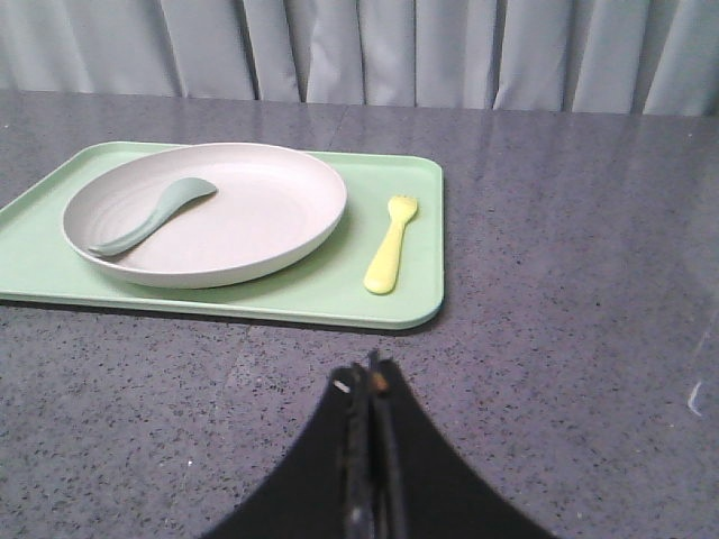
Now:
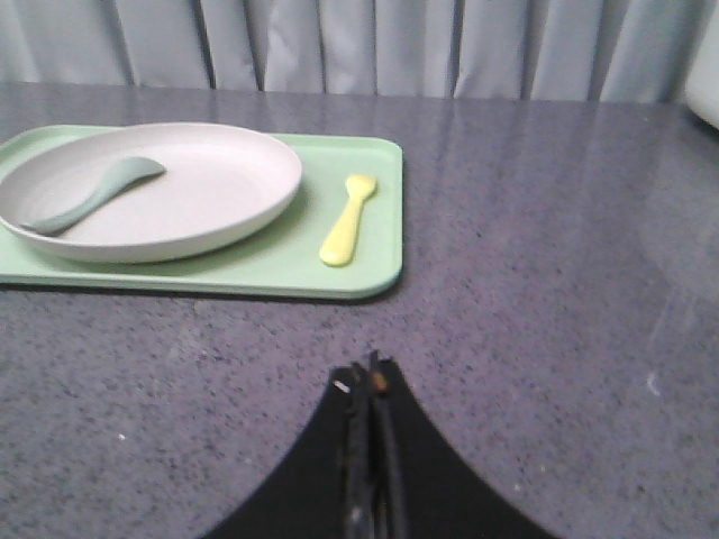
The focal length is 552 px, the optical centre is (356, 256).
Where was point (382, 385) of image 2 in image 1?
on the gripper
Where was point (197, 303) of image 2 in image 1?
[251, 330]
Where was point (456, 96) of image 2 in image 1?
[496, 107]
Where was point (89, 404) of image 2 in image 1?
[158, 429]
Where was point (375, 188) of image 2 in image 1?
[417, 210]
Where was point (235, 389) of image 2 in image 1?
[289, 419]
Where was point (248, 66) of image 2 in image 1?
[291, 78]
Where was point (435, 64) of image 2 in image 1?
[476, 75]
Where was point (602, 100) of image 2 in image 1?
[646, 113]
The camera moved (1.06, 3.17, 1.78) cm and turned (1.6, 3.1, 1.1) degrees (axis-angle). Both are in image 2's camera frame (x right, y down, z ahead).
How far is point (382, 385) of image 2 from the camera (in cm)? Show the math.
In image 1: it moves with the camera, so can't triangulate
Depth ≈ 10.1 cm
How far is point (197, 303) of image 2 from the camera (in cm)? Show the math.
In image 1: (251, 330)
Lens distortion: small
Without the rotation = (251, 330) rotated by (-1.6, -3.1, -1.1) degrees = (221, 349)
Parallax in y = 349 − 303 = 46 px
Pixels from centre = 349 − 256 = 93 px
Depth = (focal length × move down − pixels from centre × move ahead) / parallax = (552 × 3.17 − 93 × 1.78) / 46 = (1749.84 − 165.54) / 46 = 1584.3 / 46 = 34.4 cm
